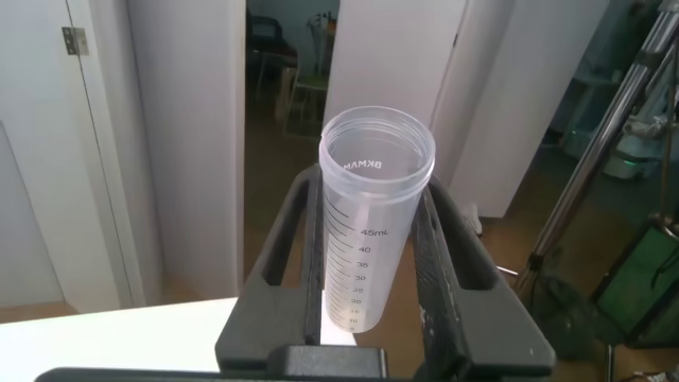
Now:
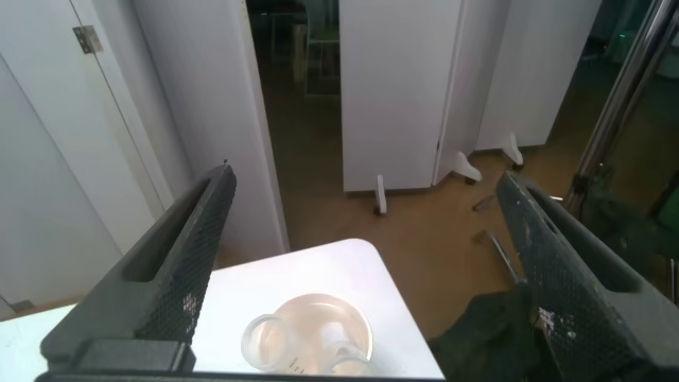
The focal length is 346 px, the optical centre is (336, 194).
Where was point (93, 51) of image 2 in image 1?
[78, 53]
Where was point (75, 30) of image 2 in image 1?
[64, 29]
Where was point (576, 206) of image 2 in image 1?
[529, 283]
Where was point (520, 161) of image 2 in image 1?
[479, 230]
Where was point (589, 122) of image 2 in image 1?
[543, 203]
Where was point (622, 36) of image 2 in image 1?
[573, 132]
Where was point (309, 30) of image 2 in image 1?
[297, 73]
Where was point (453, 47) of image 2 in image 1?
[431, 115]
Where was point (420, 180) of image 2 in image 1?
hidden
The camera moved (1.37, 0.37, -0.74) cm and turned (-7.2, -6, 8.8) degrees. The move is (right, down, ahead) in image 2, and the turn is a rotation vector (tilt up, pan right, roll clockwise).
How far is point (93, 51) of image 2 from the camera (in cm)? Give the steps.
In image 1: (78, 53)
Lens distortion: small
With the camera's turn undone = (78, 53) rotated by (7.2, 6, -8.8) degrees = (98, 51)
Parallax in x = 98 - 93 = 5 px, too small to triangulate
Estimated depth: about 61.0 cm
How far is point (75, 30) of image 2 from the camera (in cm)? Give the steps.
In image 1: (64, 29)
Lens distortion: small
With the camera's turn undone = (64, 29) rotated by (7.2, 6, -8.8) degrees = (80, 29)
Parallax in x = 80 - 75 = 5 px, too small to triangulate
Estimated depth: about 58.4 cm
